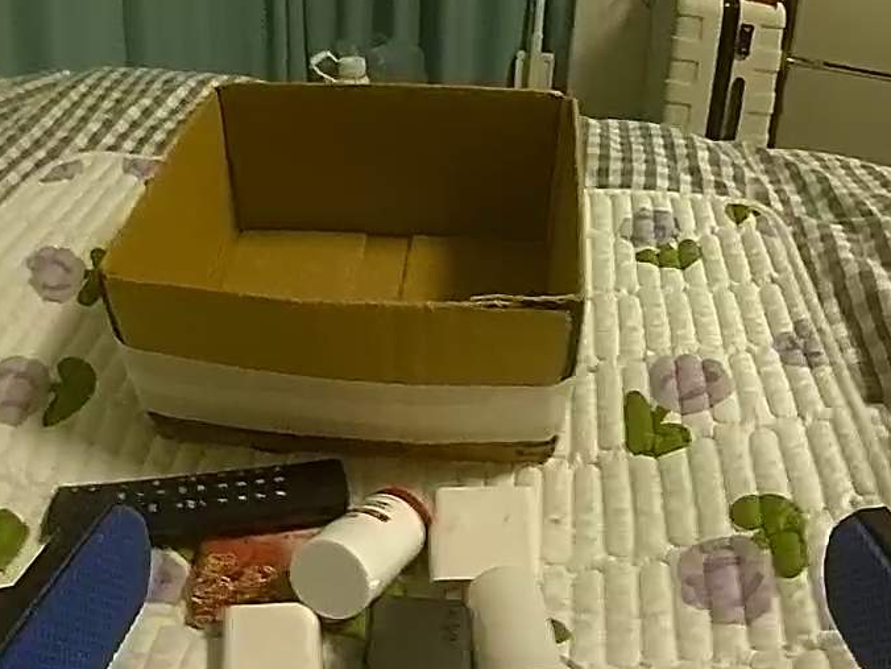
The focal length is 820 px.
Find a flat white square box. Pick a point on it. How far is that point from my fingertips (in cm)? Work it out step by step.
Where the fingertips would meet: at (499, 495), depth ≈ 12.9 cm
Flat white square box: at (484, 532), depth ≈ 35.3 cm
Forward = object depth - fingertip depth = 35.3 - 12.9 = 22.4 cm
Right of the fingertips ≈ -0.5 cm
Down from the fingertips ≈ 8.1 cm
Distance = √(forward² + right² + down²) = √(22.4² + (-0.5)² + 8.1²) = 23.8 cm
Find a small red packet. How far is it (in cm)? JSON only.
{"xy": [245, 565], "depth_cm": 34.3}
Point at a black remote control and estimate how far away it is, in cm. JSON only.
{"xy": [199, 496], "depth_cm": 35.8}
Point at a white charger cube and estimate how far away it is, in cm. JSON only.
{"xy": [270, 668], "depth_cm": 27.9}
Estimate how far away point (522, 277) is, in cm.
51.4
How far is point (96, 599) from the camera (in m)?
0.089
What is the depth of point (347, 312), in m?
0.334
